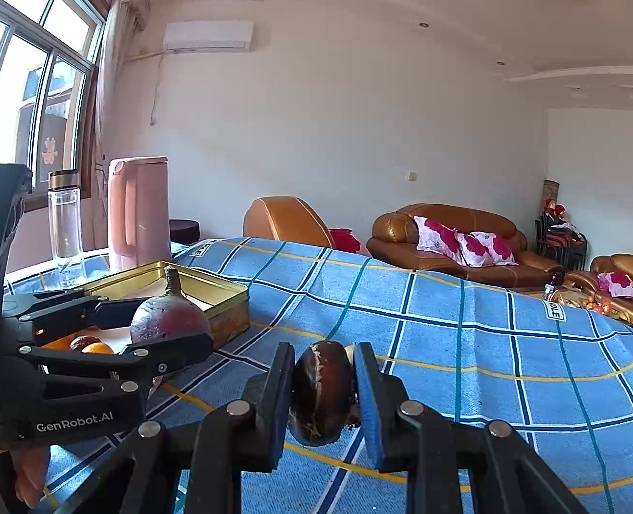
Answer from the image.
(1) does the surface at 373,172 exceed 5.6m in distance from the camera
Solution: nope
(2) does the surface at 528,328 exceed 0.52m in distance from the camera
Solution: nope
(3) does the surface at 195,342 exceed 0.088m in distance from the camera
Solution: yep
(4) does the surface at 346,88 exceed 4.8m in distance from the camera
Solution: nope
